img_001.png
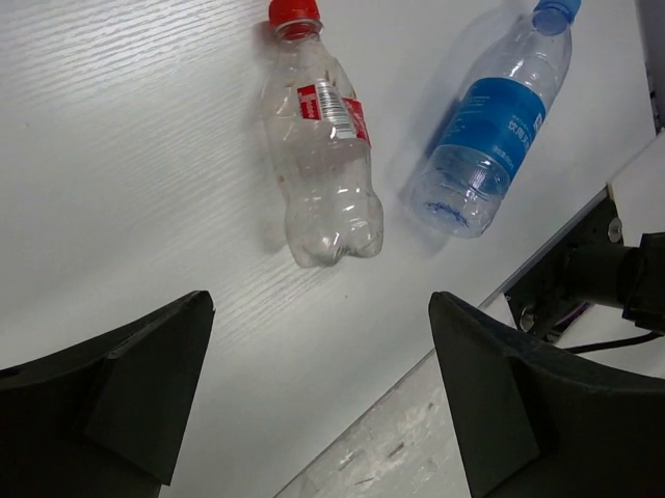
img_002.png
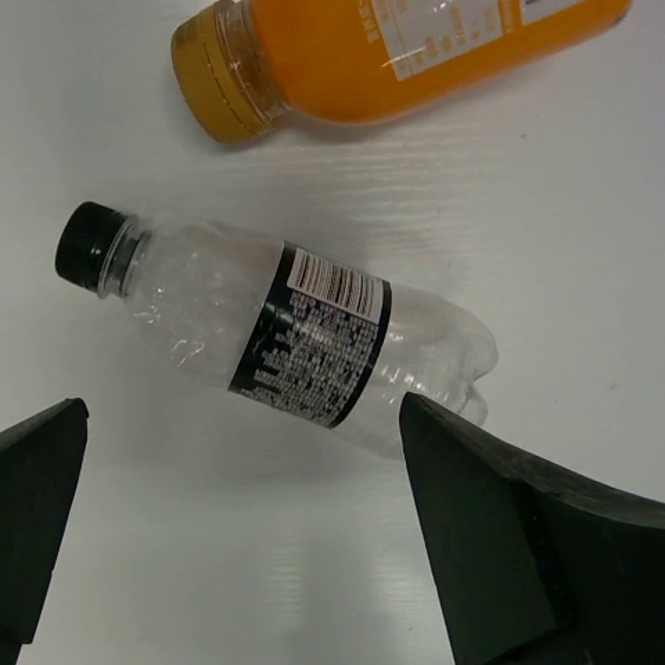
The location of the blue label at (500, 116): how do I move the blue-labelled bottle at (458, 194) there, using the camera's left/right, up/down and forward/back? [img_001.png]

1.2 in right / 2.2 in up / 0.0 in forward

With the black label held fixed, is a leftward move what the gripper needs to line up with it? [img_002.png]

no

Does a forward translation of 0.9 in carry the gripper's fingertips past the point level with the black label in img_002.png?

no

